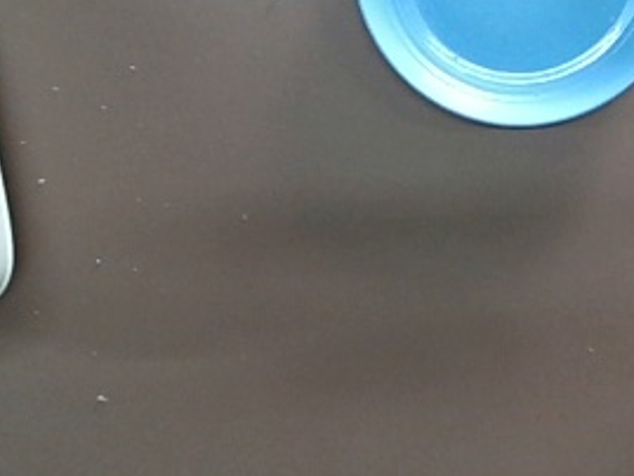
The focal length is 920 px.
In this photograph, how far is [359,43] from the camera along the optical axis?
0.567 meters

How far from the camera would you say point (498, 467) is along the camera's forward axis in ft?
2.075

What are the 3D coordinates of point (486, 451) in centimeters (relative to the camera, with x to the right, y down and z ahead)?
(11.9, 14.9, 63.0)

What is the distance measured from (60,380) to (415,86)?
12.87 inches

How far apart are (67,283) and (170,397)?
105mm

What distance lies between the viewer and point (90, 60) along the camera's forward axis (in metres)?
0.594

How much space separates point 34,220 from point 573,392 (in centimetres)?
38.1

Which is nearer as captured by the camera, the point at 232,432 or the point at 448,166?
the point at 448,166

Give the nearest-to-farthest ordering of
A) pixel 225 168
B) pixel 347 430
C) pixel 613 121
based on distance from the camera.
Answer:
pixel 613 121, pixel 225 168, pixel 347 430

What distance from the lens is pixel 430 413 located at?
0.629m

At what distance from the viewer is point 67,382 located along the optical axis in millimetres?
661

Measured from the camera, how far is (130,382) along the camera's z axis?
65.3 centimetres

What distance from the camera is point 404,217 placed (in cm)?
59.3

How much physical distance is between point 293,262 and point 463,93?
0.161m

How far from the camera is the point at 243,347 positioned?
634 mm

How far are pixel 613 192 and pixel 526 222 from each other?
0.193ft

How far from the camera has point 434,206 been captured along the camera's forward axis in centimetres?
58.8

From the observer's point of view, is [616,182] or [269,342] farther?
[269,342]

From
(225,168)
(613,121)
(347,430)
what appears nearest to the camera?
(613,121)

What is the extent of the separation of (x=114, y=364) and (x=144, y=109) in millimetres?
181

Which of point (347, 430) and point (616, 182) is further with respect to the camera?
point (347, 430)

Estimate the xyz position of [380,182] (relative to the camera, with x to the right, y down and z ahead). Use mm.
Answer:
(42, -36, 589)

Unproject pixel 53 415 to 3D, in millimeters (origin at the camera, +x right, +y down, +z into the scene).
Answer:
(-186, 126, 669)
